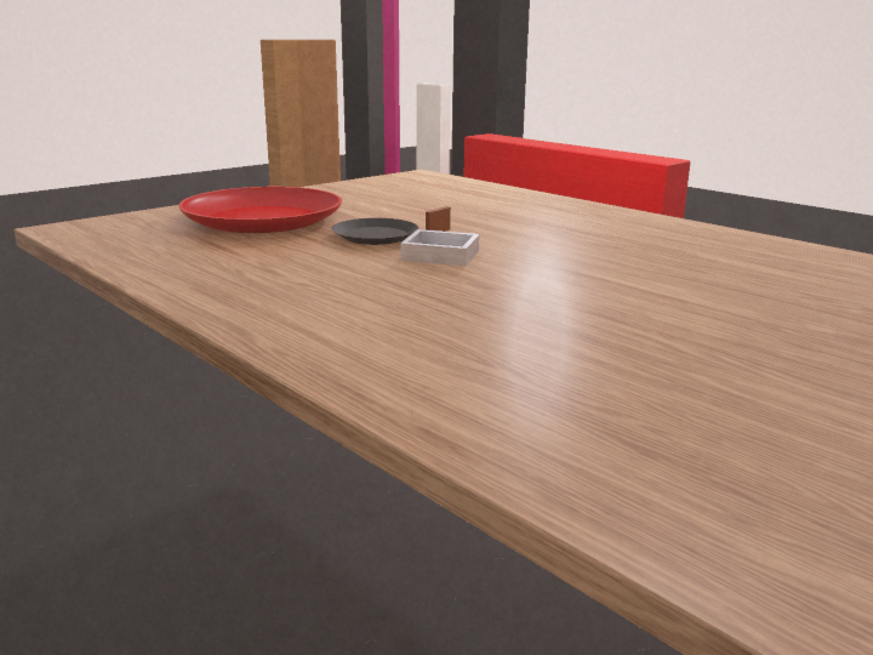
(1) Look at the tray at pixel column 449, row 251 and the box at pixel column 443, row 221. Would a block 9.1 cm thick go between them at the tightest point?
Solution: No
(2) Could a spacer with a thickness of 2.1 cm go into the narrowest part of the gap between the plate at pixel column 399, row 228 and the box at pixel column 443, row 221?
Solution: No
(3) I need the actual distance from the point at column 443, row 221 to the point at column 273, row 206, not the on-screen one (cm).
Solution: 35.0 cm
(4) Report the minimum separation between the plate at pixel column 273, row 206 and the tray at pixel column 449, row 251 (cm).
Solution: 18.0 cm
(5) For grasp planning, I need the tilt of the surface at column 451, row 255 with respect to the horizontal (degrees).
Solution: 90°
